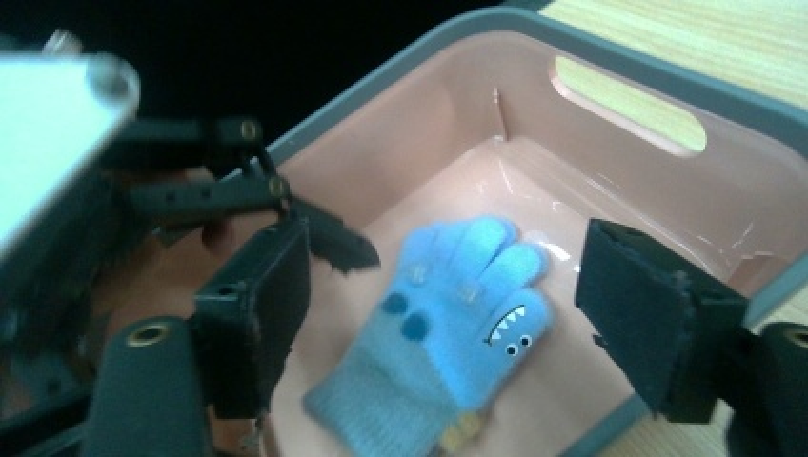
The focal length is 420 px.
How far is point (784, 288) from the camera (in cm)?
10.2
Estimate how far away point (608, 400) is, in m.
0.175
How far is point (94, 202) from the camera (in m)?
0.117
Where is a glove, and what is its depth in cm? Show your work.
Pixel: (448, 334)
Endpoints: (384, 300), (499, 389)
Apparent size = sqrt((499 - 384)^2 + (389 - 300)^2) = 145 px
True size ≈ 6.8 cm
Depth = focal length * true size / apparent size = 420 * 6.8 / 145 = 19.7 cm
